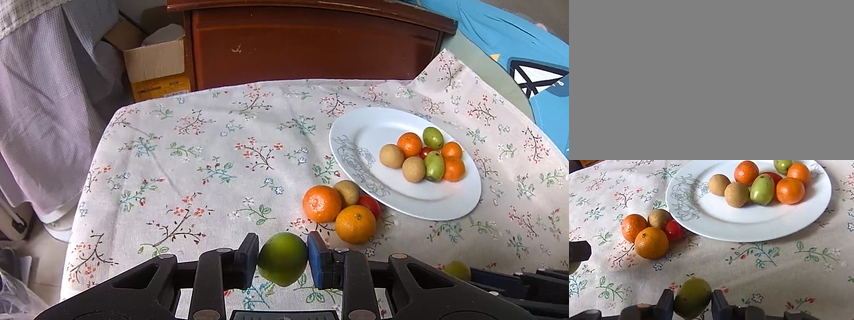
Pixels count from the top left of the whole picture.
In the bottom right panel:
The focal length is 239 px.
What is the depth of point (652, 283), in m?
0.224
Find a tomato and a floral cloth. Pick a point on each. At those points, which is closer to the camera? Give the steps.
Tomato: at (674, 231), depth ≈ 25.0 cm
Floral cloth: at (806, 267), depth ≈ 19.5 cm
Depths: 19.5 < 25.0
Answer: floral cloth
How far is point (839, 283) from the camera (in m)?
0.174
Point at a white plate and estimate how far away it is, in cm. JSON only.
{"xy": [758, 223], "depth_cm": 24.1}
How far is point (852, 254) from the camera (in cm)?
18.9
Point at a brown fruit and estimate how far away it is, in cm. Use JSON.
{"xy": [659, 218], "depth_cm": 26.0}
